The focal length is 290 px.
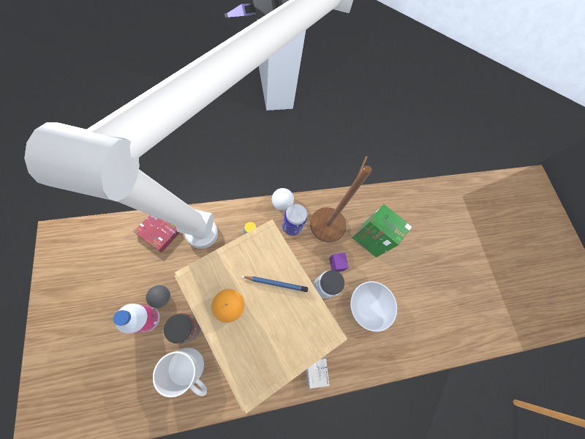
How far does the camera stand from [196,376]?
0.640 m

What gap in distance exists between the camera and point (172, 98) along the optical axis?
33.8 centimetres

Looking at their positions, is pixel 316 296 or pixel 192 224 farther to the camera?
pixel 192 224

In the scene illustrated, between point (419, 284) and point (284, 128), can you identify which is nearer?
point (419, 284)

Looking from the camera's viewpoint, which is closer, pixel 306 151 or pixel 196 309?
pixel 196 309

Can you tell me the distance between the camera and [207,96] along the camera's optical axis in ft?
1.224

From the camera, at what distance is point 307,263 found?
2.759ft

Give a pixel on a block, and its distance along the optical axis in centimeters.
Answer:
(338, 262), 80.1 centimeters

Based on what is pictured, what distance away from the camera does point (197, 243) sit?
790 millimetres

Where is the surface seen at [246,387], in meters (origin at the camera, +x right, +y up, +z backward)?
(-0.084, -0.310, -0.533)

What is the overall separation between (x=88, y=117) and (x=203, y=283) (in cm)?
175.9

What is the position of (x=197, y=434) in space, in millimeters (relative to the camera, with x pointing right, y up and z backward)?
(-427, -963, -1290)

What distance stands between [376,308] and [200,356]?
48.3 cm

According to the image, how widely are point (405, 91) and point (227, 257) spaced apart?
208.0 centimetres

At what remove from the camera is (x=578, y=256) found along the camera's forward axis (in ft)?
3.127

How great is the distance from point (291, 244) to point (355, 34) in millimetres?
2156

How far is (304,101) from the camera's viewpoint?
1.994m

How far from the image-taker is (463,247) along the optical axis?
0.916m

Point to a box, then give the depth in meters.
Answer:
(382,231), 0.738 meters
